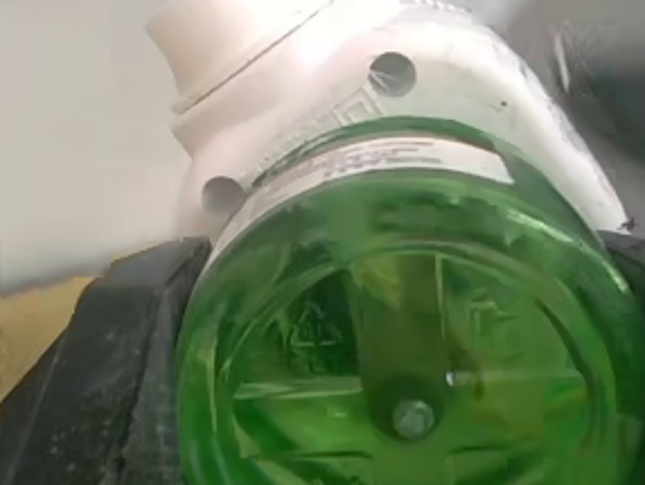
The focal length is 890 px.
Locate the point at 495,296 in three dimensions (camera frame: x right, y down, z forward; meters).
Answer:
(0.015, 0.005, 0.077)

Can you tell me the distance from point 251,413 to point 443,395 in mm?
18

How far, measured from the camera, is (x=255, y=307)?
79 mm

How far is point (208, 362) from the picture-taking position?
8.0 centimetres

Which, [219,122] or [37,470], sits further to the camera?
[219,122]

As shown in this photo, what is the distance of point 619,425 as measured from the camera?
7.9 centimetres

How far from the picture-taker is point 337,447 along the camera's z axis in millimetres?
84

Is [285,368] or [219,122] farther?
[219,122]

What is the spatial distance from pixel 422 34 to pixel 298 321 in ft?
0.14

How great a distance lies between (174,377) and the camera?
8.2 centimetres

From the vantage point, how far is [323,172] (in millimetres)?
83

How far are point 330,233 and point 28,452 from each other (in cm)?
3.0

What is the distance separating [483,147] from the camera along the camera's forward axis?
88 mm

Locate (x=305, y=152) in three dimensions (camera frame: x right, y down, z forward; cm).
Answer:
(-0.2, -0.9, 9.3)

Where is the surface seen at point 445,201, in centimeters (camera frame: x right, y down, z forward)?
(1.0, -0.4, 7.6)

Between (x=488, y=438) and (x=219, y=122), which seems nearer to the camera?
(x=488, y=438)

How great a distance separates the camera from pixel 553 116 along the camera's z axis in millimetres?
107

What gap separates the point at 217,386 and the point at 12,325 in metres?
0.31

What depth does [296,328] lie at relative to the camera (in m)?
0.08

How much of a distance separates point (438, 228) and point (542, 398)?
0.02 meters
